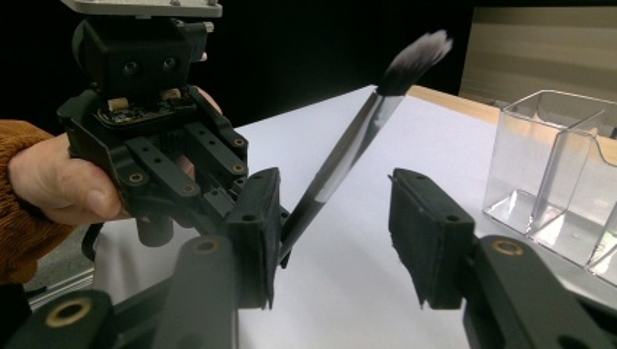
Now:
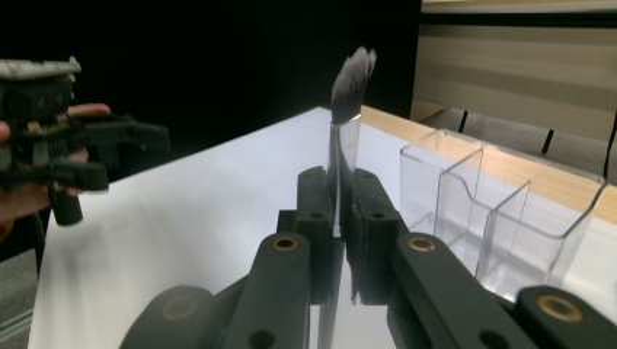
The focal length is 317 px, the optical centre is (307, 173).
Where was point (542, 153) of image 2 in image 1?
hidden
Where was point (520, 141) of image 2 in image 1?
hidden
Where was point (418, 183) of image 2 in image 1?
[521, 147]
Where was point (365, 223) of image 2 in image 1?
on the gripper
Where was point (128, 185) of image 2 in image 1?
hidden
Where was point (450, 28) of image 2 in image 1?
[507, 14]
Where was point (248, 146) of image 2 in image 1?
[300, 119]
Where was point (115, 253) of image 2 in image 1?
hidden
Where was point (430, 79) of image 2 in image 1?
[479, 70]
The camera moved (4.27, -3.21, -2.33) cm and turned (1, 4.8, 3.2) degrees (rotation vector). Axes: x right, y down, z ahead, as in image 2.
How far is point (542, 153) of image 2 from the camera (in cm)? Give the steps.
In image 1: hidden, so can't triangulate
Depth by eye ≈ 155.6 cm
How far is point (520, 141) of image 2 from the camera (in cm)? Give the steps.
In image 1: hidden, so can't triangulate
Depth by eye ≈ 167.9 cm
